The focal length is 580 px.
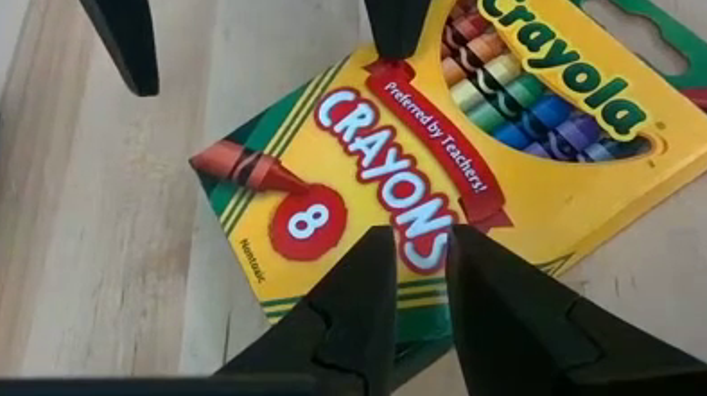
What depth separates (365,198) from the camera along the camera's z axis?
0.126 meters

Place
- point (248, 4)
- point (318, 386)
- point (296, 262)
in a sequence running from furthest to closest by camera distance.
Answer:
point (248, 4), point (296, 262), point (318, 386)

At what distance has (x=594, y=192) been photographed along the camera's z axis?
110 millimetres

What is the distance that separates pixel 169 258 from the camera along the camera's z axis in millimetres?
147

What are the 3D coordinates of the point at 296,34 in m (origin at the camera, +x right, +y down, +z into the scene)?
(-0.016, -0.047, 0.166)

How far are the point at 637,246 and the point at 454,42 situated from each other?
0.060 m

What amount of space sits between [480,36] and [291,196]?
0.057 metres

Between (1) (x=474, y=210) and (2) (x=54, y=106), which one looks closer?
(1) (x=474, y=210)

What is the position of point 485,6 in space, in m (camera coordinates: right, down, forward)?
(0.031, -0.046, 0.136)

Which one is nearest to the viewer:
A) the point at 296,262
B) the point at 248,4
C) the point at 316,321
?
the point at 316,321

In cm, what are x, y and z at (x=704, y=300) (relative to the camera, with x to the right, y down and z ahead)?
(6.5, 1.9, 10.7)

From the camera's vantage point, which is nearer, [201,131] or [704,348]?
[704,348]

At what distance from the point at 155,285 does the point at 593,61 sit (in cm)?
11.3

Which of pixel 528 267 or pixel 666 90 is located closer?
pixel 528 267

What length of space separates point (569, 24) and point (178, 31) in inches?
4.58

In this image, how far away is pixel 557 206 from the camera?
11.1 cm

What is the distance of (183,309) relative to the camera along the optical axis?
14.0 centimetres

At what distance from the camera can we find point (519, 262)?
0.297 ft

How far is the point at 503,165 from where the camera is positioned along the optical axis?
0.118m

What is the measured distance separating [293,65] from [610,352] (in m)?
0.120

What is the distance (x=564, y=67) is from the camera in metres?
0.122

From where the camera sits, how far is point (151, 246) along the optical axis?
0.150m

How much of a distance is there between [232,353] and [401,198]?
5.0 centimetres
